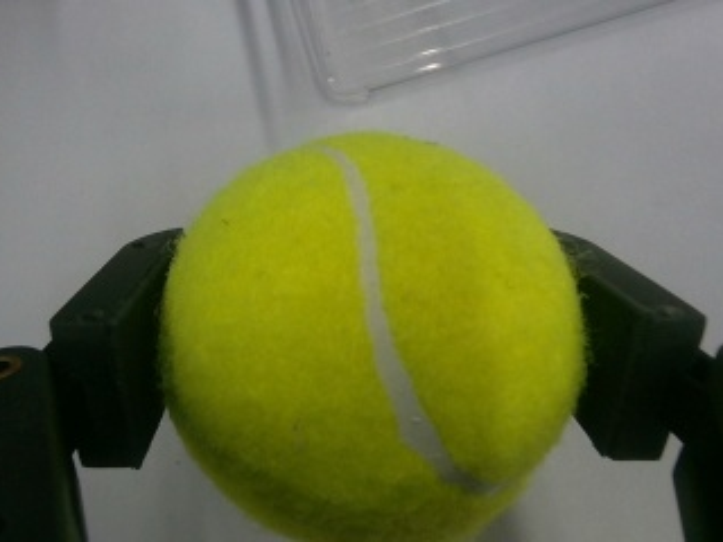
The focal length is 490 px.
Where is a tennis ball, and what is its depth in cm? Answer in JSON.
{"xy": [373, 344], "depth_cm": 6.3}
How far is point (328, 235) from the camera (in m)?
0.067
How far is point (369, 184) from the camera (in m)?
0.071
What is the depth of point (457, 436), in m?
0.063
